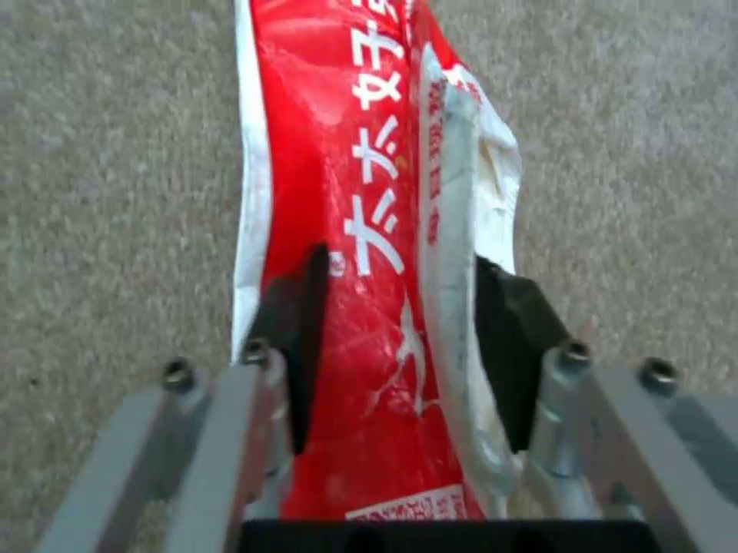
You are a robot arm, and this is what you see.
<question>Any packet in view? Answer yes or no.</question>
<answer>Yes</answer>
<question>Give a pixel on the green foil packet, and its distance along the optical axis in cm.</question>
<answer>No green foil packet in view, so I can't say.</answer>
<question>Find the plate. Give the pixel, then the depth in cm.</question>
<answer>I can't find the plate in this picture.</answer>
